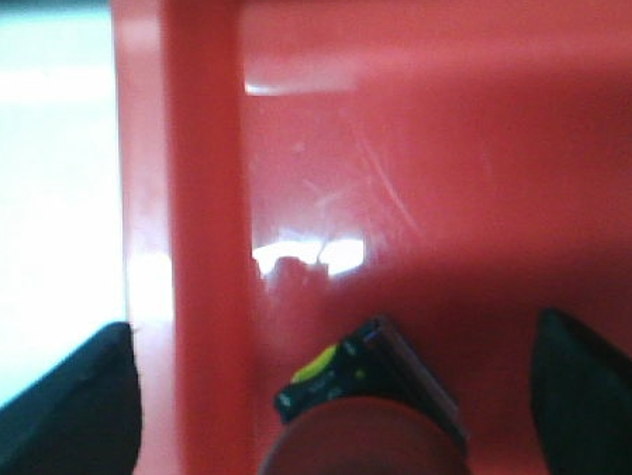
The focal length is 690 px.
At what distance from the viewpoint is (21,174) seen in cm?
20.0

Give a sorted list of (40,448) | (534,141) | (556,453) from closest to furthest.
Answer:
(40,448) < (556,453) < (534,141)

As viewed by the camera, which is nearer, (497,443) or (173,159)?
(173,159)

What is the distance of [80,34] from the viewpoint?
194mm

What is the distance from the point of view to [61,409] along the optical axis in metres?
0.088

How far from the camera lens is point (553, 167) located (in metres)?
0.182

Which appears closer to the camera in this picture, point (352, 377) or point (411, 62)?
point (352, 377)

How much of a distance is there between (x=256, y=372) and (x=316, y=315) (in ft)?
0.072

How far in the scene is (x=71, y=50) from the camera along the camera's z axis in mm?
195

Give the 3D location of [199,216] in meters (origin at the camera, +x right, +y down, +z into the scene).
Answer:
(-0.029, -0.005, 0.170)

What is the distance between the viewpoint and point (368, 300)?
0.189 meters

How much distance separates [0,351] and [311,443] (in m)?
0.123

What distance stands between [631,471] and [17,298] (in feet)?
0.559

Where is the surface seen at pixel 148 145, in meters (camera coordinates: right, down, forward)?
(-0.039, -0.021, 0.162)

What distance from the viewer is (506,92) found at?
0.597 feet

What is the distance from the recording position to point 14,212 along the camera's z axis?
20.1 centimetres

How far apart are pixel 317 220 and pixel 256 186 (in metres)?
0.019

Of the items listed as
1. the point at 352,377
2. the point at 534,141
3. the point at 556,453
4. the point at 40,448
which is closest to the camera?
the point at 40,448

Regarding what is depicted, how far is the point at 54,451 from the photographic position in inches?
3.31

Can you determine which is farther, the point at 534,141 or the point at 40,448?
the point at 534,141

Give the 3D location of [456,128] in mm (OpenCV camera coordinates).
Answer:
(38, -29, 184)

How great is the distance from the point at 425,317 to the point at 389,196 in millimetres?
34

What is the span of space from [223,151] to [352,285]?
50 mm
